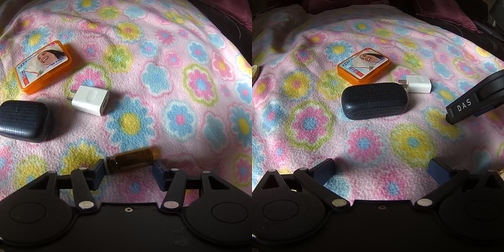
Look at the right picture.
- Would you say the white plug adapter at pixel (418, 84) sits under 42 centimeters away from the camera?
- yes
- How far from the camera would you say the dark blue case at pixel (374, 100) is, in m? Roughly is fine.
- Maybe 0.17 meters.
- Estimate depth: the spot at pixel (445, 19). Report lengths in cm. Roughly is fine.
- Close to 79 centimeters.
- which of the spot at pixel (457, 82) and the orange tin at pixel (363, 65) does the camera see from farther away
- The spot at pixel (457, 82).
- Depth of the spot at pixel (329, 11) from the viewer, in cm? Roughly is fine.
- I'd say 61 centimeters.
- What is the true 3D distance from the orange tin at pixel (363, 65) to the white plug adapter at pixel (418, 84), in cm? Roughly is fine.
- ~9 centimeters
